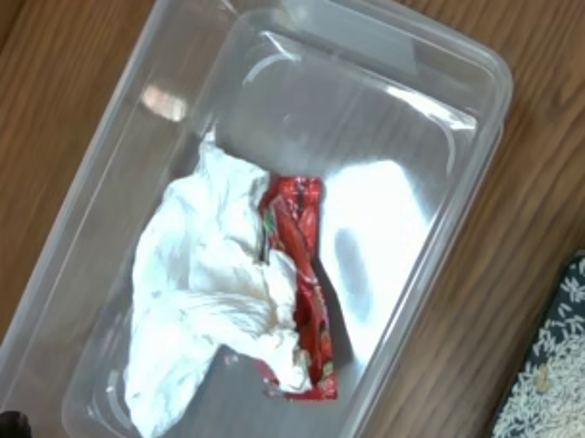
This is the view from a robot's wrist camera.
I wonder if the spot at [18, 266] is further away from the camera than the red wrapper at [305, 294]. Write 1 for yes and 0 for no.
1
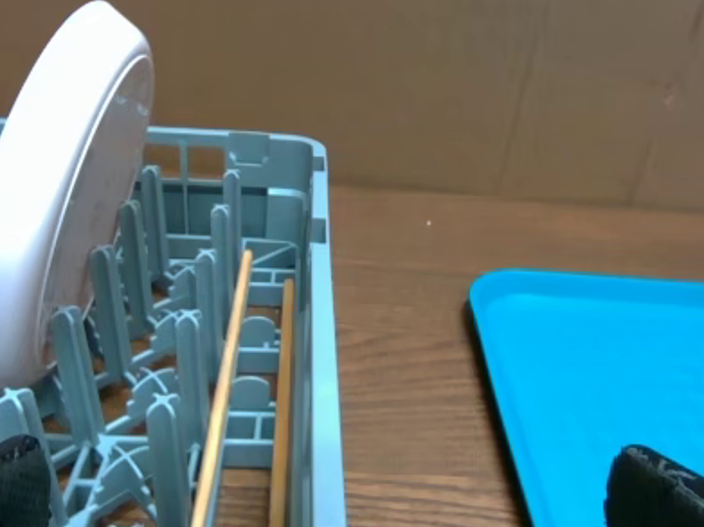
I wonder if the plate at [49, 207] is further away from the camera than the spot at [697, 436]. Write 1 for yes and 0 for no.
0
